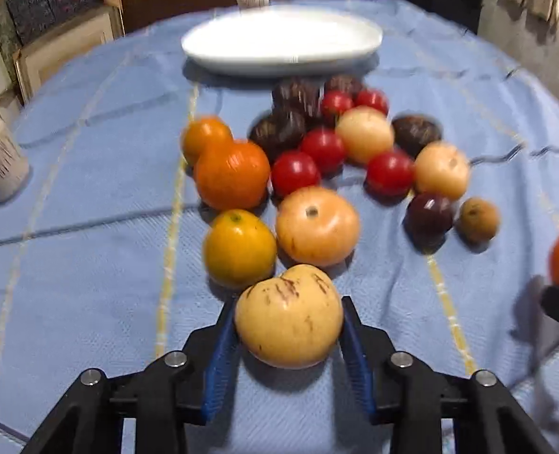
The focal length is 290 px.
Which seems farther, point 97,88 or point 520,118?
point 97,88

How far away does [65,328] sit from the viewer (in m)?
0.14

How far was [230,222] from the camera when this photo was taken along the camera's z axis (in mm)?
134

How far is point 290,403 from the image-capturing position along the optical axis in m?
0.11

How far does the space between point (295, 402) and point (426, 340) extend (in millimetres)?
72

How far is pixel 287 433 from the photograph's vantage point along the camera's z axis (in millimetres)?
105

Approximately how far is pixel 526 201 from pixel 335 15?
376 millimetres

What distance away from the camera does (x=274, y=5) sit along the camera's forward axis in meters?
0.51

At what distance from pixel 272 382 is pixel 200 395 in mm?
66

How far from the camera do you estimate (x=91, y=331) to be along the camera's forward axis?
137 mm

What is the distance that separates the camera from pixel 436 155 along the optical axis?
0.16 m

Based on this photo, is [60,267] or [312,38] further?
[312,38]

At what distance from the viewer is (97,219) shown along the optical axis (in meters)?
0.19

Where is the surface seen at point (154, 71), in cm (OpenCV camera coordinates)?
(-17.5, -21.6, 33.4)

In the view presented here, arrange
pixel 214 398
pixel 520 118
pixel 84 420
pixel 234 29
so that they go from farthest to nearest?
1. pixel 234 29
2. pixel 520 118
3. pixel 214 398
4. pixel 84 420

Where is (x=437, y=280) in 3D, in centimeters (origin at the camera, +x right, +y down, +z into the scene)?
(8.9, 3.0, 14.4)

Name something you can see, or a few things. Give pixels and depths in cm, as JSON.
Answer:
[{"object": "pale yellow fruit", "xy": [290, 317], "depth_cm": 9.3}]

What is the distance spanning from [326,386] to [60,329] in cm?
16.4
